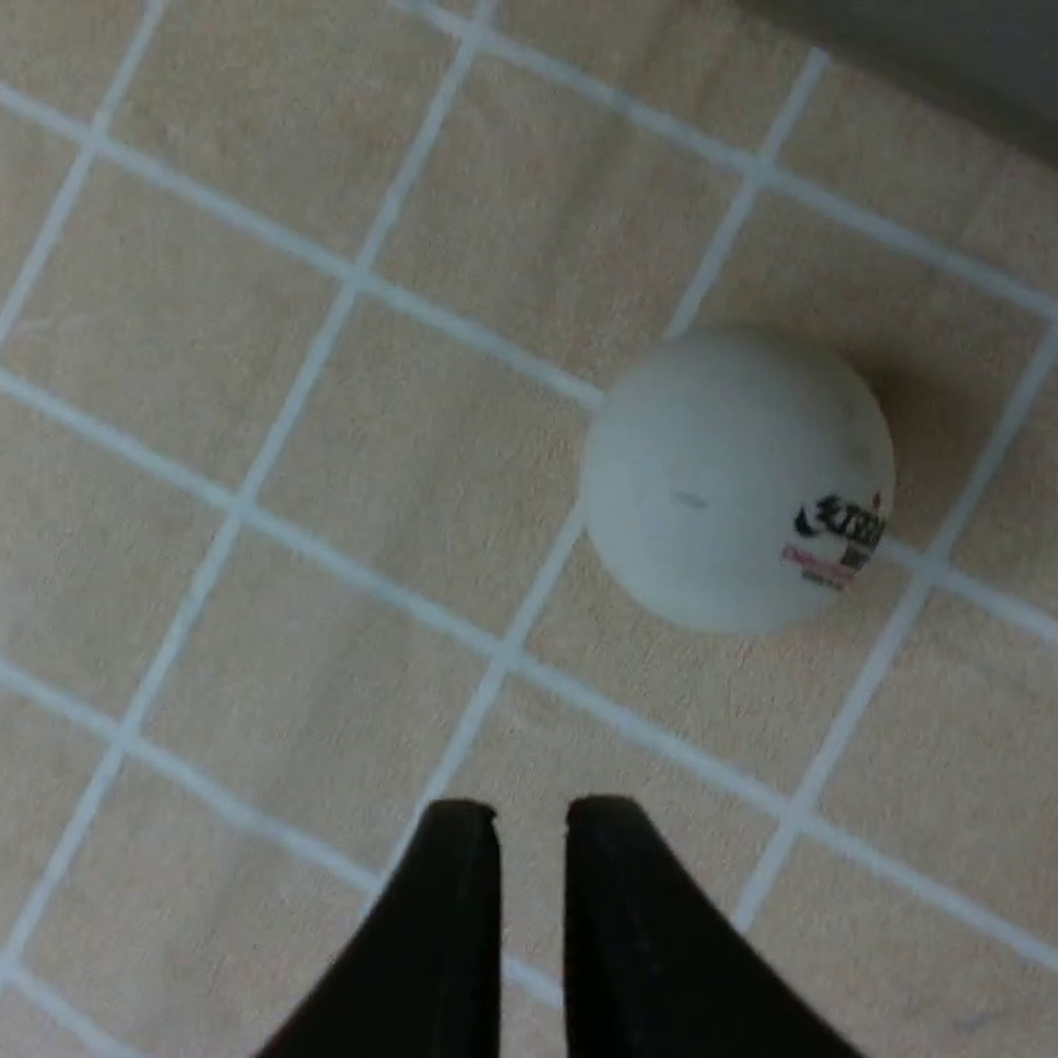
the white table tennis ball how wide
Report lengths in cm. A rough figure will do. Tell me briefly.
Looks like 4cm.
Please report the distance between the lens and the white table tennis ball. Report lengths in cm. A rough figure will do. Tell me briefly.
Estimated at 16cm.
